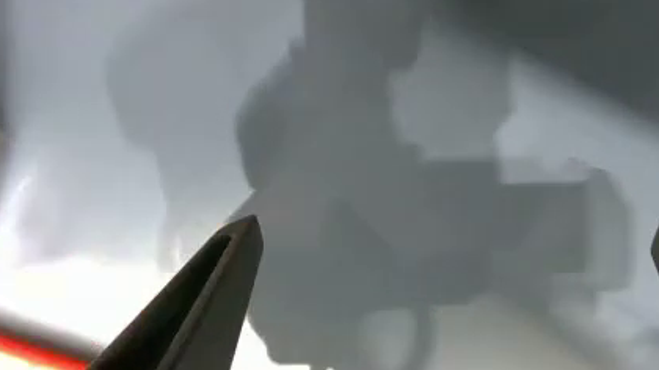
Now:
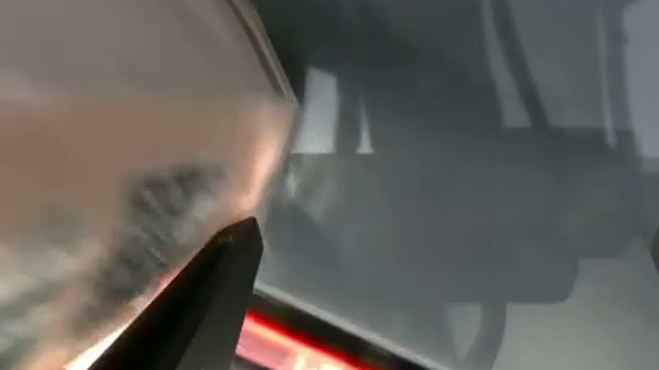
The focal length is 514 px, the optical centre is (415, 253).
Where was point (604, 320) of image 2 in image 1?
[286, 316]
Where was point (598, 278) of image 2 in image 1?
[271, 277]
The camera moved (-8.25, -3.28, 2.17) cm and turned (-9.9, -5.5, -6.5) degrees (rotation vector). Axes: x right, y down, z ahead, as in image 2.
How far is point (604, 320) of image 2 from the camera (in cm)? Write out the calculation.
In image 1: (286, 316)
Lens distortion: small
Corrected for the turn = (286, 316) rotated by (9.9, 5.5, 6.5) degrees = (337, 215)
Shift in x = 337 - 604 = -267 px
Pixels from centre = 337 - 415 = -78 px
Depth = (focal length * move right - pixels from centre * move ahead) / shift = (514 * (-8.25) - (-78) * 2.17) / (-267) = (-4240.5 - (-169.26)) / (-267) = -4071.24 / (-267) = 15.2 cm
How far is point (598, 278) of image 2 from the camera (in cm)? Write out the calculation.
In image 1: (271, 277)
Lens distortion: small
Corrected for the turn = (271, 277) rotated by (9.9, 5.5, 6.5) degrees = (325, 175)
Shift in x = 325 - 598 = -273 px
Pixels from centre = 325 - 415 = -90 px
Depth = (focal length * move right - pixels from centre * move ahead) / shift = (514 * (-8.25) - (-90) * 2.17) / (-273) = (-4240.5 - (-195.3)) / (-273) = -4045.2 / (-273) = 14.8 cm
